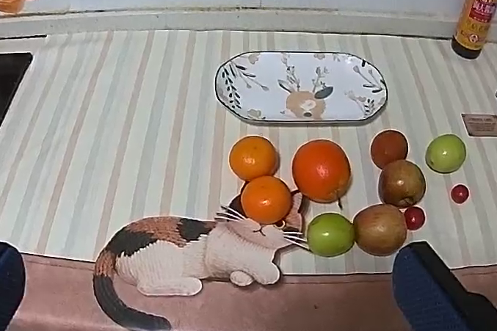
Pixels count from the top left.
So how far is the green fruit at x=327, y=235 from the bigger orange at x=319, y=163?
roughly 95 mm
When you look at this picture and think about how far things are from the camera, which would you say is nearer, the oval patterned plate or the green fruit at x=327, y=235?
the green fruit
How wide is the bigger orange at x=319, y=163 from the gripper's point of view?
roughly 75 mm
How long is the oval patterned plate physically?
roughly 276 mm
